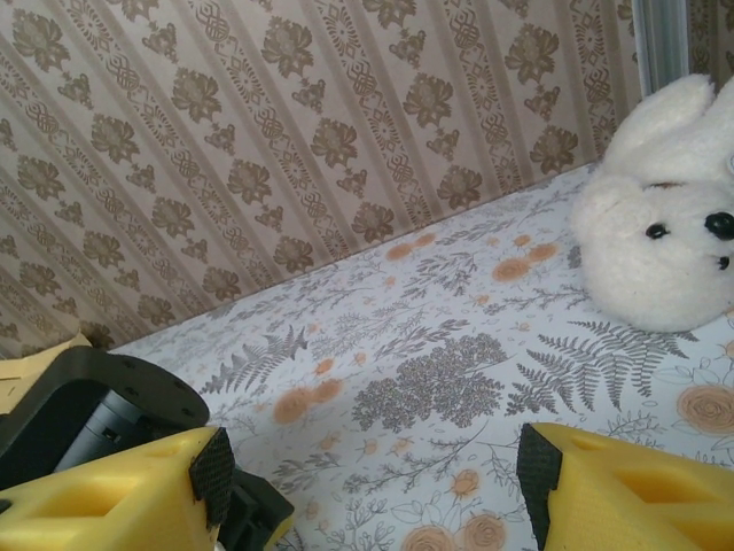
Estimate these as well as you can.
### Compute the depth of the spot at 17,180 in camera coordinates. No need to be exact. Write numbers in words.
sixty-six centimetres

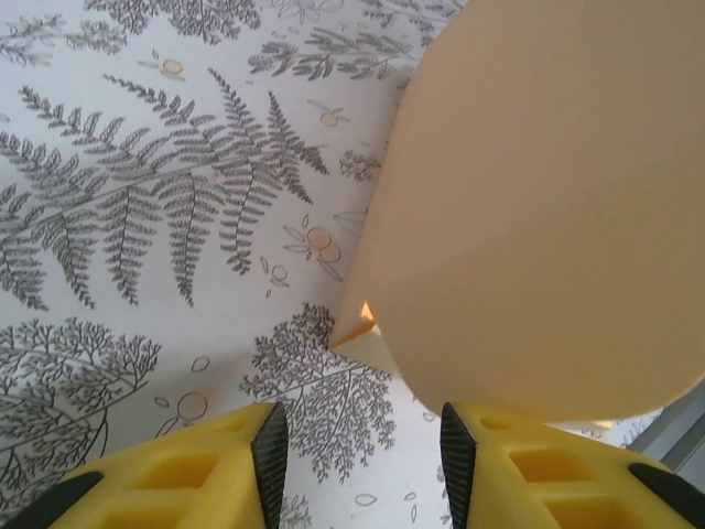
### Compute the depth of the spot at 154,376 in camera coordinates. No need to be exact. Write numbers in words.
fourteen centimetres

